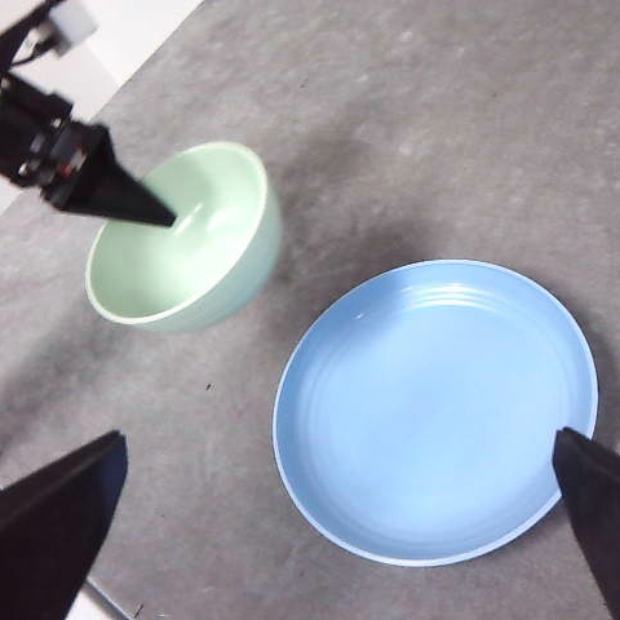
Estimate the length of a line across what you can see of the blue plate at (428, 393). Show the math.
True span ≈ 19.5 cm
Edge pixels: (359, 553), (506, 269)
Span in the image = √((506 - 359)² + (553 - 269)²) = 320 px
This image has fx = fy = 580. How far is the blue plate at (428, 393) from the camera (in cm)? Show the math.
Depth = focal length · true span / span in the image = 580 · 19.5 / 320 = 35.3 cm
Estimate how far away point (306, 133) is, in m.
0.597
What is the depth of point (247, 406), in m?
0.429
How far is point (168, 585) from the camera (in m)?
0.373
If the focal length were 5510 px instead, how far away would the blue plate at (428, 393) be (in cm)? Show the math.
Depth = focal length · true span / span in the image = 5510 · 19.5 / 320 = 335.8 cm
